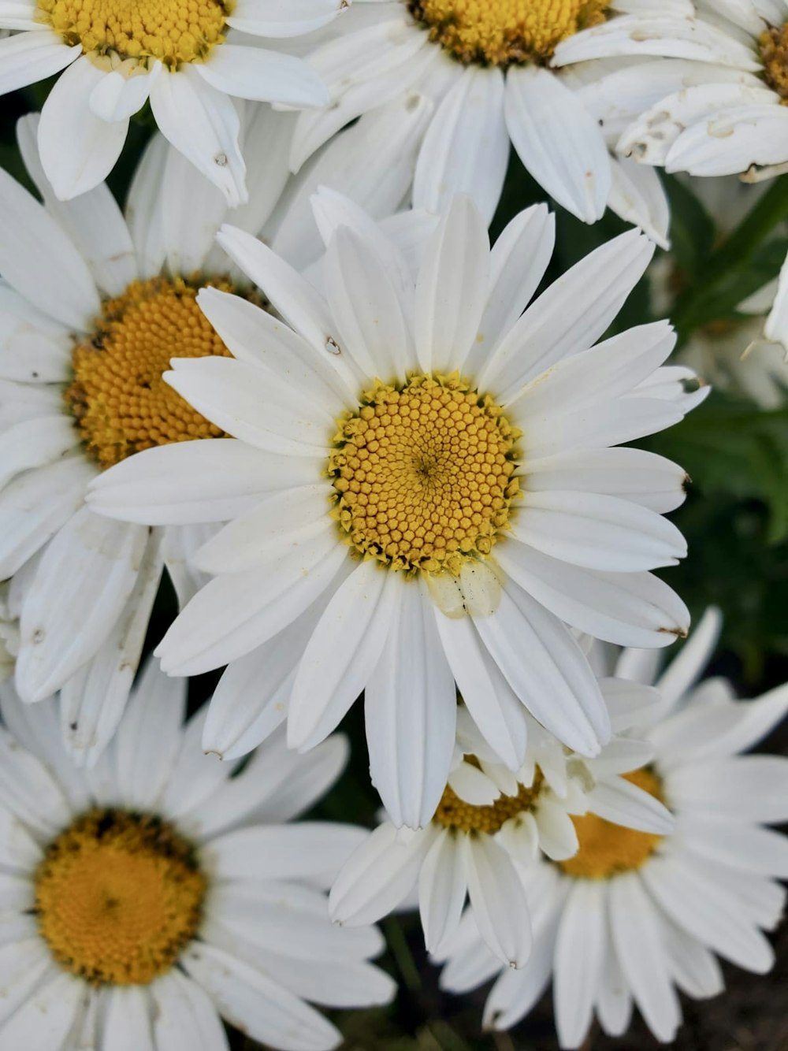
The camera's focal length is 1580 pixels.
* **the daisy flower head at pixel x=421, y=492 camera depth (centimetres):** 20
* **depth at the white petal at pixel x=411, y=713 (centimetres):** 20
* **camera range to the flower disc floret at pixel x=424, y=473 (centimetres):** 20
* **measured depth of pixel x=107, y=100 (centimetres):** 20
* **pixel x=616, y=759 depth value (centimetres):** 22
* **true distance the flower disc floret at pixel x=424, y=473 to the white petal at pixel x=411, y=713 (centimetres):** 3
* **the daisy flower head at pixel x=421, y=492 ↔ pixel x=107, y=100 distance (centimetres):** 6
